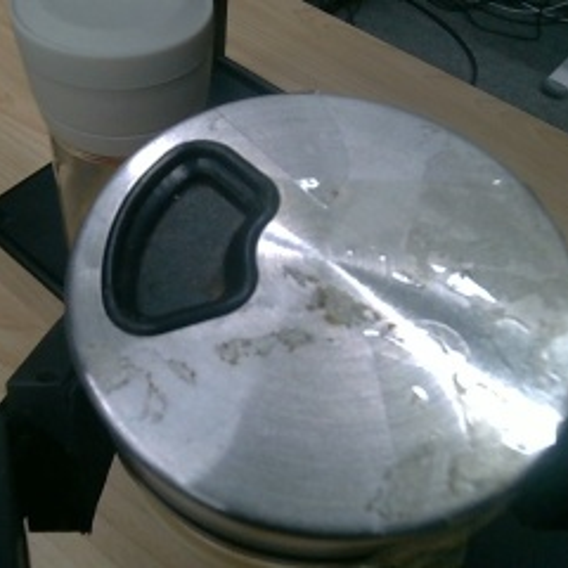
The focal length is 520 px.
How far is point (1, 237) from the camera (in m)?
0.243
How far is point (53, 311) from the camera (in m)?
0.240
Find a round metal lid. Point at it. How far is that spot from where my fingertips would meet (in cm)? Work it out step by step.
Where the fingertips would meet: pixel (274, 324), depth ≈ 11.2 cm
Round metal lid: pixel (332, 412), depth ≈ 6.6 cm
Ahead = object depth − fingertip depth = 6.6 − 11.2 = -4.6 cm
Right of the fingertips ≈ 0.4 cm
Down from the fingertips ≈ 0.8 cm
Straight-line distance = √(ahead² + right² + down²) = √((-4.6)² + 0.4² + 0.8²) = 4.7 cm
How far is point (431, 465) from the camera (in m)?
0.062
